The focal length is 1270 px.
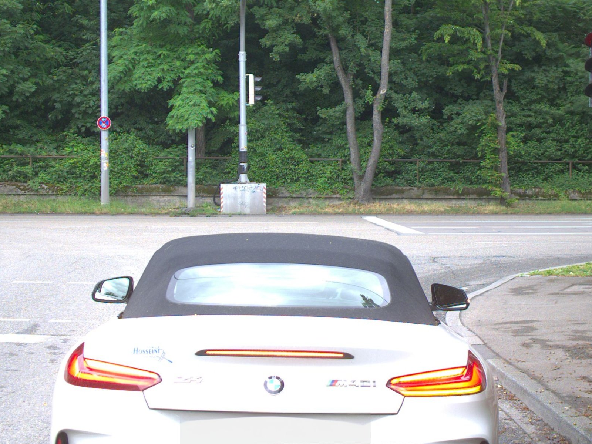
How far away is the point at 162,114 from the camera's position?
43.2 m

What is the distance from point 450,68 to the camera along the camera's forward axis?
4094cm

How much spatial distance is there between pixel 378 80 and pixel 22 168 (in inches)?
480

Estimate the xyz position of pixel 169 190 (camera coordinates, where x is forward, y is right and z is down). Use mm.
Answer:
(40692, -4069, -1004)

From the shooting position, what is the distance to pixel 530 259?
2244 centimetres

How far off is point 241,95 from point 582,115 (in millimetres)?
11121

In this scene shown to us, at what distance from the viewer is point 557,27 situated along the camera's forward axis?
43066 mm

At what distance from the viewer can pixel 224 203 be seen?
40729 mm

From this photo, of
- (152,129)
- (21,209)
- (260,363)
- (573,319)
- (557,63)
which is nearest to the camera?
(260,363)

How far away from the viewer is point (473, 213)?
39157 mm

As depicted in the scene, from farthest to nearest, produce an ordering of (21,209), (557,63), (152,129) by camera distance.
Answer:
(152,129), (557,63), (21,209)

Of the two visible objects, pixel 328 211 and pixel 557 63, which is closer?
pixel 328 211

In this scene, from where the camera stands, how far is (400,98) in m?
44.0

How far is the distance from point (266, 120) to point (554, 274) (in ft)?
79.0

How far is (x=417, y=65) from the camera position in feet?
136

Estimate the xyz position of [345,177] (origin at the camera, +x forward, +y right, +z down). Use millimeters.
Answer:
(41090, 1592, -1430)

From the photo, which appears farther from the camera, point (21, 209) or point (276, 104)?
point (276, 104)

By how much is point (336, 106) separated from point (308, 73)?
243 centimetres

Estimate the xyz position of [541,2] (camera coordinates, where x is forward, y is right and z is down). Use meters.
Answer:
(41.25, 8.00, -7.11)

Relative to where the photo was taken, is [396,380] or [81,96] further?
[81,96]

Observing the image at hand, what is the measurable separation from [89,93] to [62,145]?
2.07 m

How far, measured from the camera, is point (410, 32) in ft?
139

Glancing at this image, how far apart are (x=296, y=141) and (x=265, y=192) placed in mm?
2746
